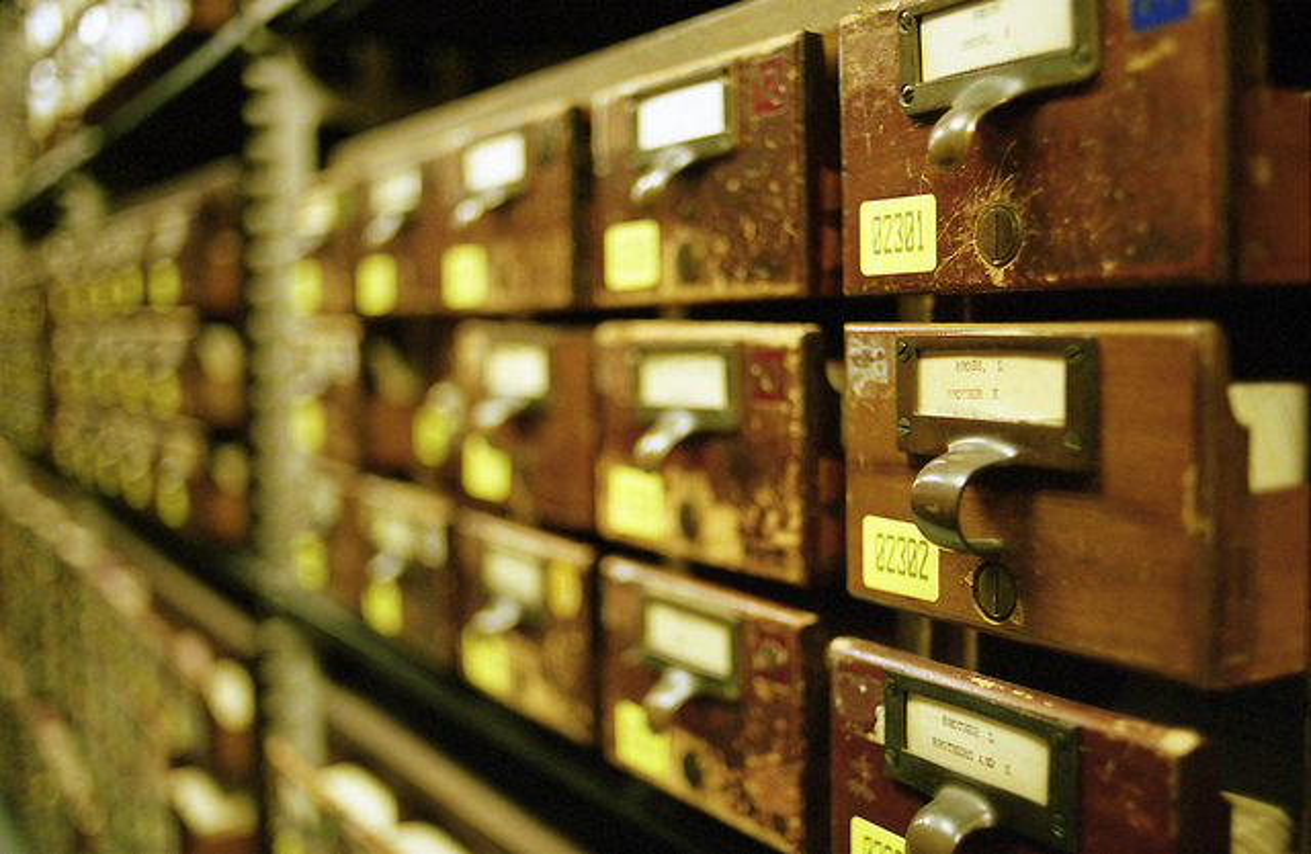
Depth estimate for the metal drawer handle at <951, 488>, please. Use inches. Tell me briefly. The depth is 20.3 inches.
Tell me how far into the scene the drawer label holder at <992, 416> sits, measured from the camera. Use inches. Tell me briefly. It's 21.4 inches away.
How far does the camera sit from the brass label frame at <1017, 435>? Use inches. Tell me briefly. 20.9 inches from the camera.
